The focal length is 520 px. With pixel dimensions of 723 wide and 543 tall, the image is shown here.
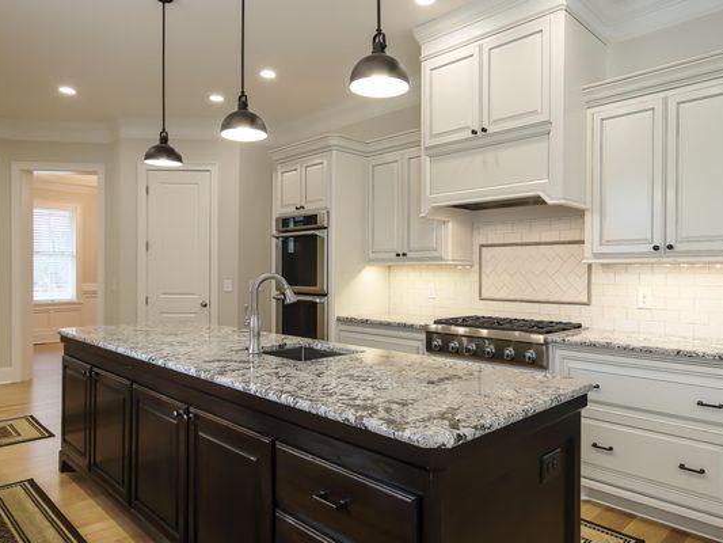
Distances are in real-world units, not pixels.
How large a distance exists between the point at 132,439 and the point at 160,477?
33cm

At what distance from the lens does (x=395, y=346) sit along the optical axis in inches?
149

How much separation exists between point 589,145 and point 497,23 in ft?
3.00

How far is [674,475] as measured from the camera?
247 cm

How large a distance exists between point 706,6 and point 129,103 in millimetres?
4750

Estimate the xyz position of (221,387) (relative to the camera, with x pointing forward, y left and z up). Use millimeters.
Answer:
(1833, 484, -403)

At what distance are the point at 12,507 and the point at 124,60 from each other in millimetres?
3149

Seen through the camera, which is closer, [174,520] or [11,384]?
[174,520]

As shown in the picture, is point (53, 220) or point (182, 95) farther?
point (53, 220)

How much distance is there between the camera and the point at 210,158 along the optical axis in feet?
18.9

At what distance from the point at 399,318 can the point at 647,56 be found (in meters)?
2.39

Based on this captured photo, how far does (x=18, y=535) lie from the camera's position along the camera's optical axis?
8.33 feet

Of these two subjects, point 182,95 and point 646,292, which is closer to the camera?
point 646,292

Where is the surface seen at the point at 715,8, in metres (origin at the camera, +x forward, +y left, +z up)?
(2.87, -1.99, 1.48)

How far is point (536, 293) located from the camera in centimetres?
363

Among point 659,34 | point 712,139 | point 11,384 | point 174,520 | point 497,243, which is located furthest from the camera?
point 11,384

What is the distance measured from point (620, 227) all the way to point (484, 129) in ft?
3.21

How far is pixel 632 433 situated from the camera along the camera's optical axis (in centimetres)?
260

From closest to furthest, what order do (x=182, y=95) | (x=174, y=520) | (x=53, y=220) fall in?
(x=174, y=520) < (x=182, y=95) < (x=53, y=220)

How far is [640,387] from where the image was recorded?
8.42 ft

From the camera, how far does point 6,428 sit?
14.1 feet

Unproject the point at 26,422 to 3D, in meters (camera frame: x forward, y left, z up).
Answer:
(4.44, 2.78, -1.26)

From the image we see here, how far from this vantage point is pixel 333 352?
2.41 m
